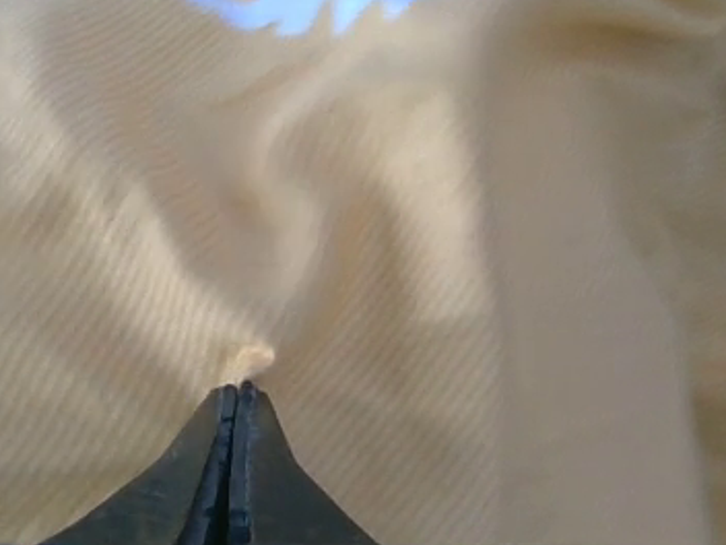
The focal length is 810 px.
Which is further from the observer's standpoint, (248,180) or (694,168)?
(694,168)

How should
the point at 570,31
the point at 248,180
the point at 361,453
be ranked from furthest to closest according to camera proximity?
the point at 570,31, the point at 248,180, the point at 361,453

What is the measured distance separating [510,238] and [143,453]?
0.09 m

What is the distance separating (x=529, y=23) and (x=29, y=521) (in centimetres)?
16.7

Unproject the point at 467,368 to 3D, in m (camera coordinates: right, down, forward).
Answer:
(0.021, 0.020, 0.170)

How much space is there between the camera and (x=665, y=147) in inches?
9.76

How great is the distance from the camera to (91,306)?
177 mm

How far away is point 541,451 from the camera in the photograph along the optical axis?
0.17 m

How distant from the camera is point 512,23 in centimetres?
20.7

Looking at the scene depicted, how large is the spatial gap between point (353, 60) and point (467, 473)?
104 millimetres

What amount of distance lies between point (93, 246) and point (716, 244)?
0.593 ft

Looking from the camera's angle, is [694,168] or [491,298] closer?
[491,298]

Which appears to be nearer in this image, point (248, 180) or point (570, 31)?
point (248, 180)

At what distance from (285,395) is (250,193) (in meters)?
0.05

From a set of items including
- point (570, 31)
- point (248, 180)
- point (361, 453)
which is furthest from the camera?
point (570, 31)

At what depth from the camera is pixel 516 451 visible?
168 millimetres

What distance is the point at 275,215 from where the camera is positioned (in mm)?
188

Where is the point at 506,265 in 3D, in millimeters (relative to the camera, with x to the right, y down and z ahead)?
(31, -1, 182)

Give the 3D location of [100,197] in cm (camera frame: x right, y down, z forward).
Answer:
(-6.2, -1.8, 18.6)

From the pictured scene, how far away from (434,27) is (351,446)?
0.10 metres

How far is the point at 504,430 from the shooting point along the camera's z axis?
0.550 feet

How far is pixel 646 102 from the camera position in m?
0.24

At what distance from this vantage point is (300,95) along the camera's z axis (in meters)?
0.20
